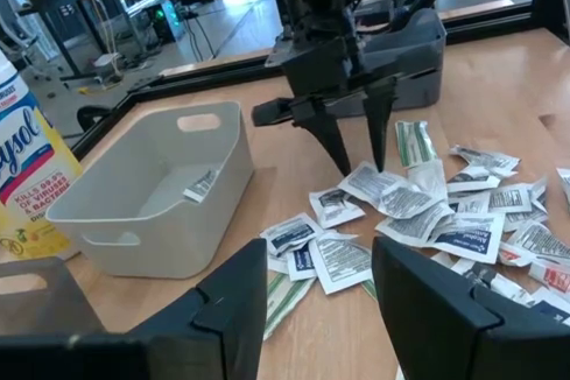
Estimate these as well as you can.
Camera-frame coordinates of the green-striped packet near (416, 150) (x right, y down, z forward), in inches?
(5.6, -1.4, 15.5)
